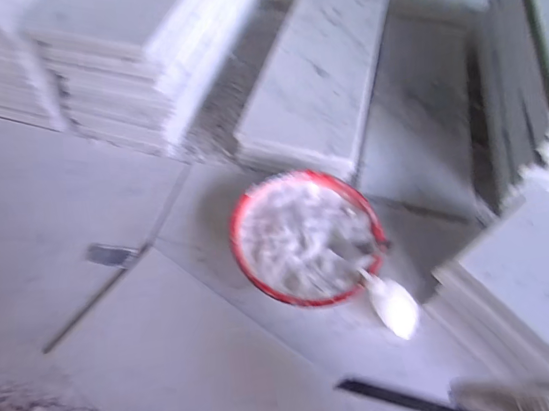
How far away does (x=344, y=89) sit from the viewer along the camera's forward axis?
0.52 meters

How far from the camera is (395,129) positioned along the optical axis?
22.80 inches

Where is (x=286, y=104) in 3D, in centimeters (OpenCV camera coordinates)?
(1.7, -14.3, 50.2)

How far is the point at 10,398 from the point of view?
1.185ft

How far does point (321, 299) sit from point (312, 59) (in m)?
0.37

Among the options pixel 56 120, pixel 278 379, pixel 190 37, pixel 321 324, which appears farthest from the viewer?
pixel 56 120

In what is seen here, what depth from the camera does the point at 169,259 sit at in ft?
1.41

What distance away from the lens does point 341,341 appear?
39.4 cm

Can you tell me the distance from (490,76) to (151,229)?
0.58m

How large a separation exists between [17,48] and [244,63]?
371mm

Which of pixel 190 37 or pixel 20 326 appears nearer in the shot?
pixel 20 326

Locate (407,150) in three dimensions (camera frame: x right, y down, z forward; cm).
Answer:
(20.0, -8.4, 55.2)

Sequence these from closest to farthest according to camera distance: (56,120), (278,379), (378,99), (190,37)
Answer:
(278,379), (190,37), (56,120), (378,99)

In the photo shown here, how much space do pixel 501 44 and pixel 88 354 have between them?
28.74 inches

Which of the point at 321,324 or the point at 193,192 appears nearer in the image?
the point at 321,324

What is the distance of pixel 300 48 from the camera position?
561 millimetres

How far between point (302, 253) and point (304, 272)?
2.2 centimetres

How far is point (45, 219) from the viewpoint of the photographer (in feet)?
1.48

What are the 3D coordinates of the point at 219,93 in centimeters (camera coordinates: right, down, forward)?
(-9.6, -19.7, 62.2)

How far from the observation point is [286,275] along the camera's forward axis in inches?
15.48

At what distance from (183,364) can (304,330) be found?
0.13m

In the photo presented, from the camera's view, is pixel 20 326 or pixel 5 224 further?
pixel 5 224

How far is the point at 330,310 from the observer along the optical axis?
416 mm
